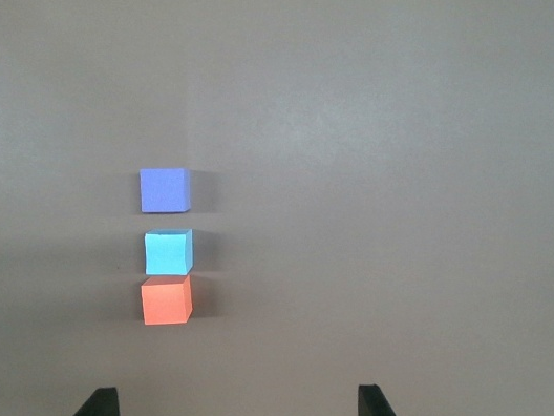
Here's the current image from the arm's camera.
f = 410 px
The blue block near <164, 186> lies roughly 44.6 cm from the fingertips.
